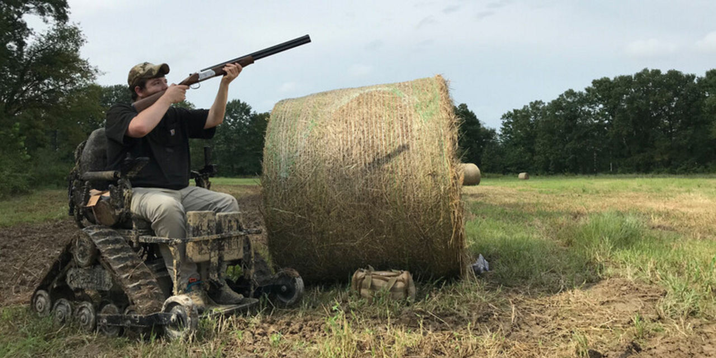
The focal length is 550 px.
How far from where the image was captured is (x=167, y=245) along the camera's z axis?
3.91m

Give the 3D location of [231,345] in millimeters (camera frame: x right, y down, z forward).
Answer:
(-816, 1080, 3537)

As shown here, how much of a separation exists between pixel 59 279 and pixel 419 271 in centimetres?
307

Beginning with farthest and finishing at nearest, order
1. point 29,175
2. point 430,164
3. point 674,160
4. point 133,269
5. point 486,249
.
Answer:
point 674,160, point 29,175, point 486,249, point 430,164, point 133,269

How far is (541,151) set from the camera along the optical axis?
65.2m

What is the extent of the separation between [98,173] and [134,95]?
763 mm

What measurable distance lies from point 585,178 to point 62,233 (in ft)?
109

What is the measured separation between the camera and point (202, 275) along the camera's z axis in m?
4.01

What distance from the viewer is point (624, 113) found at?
2301 inches

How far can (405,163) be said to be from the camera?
4.86 meters

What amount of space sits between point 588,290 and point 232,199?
10.3ft

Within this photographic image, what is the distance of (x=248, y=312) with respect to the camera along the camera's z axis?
13.3ft

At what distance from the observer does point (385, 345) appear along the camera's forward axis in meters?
3.44

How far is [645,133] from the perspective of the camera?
189 ft

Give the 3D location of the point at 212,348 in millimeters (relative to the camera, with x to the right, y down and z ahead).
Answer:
(-910, 1056, 3412)

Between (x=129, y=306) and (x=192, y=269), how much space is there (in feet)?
1.57

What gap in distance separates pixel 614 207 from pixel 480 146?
193 ft

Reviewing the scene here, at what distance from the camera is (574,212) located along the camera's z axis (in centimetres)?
1080

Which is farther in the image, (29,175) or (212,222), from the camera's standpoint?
(29,175)

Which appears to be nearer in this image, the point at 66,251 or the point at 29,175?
the point at 66,251

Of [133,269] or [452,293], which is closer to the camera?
[133,269]

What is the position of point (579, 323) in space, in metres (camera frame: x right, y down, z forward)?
(1.58, 1.03, 3.91)

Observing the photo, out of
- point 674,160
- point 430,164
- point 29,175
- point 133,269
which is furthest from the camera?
point 674,160
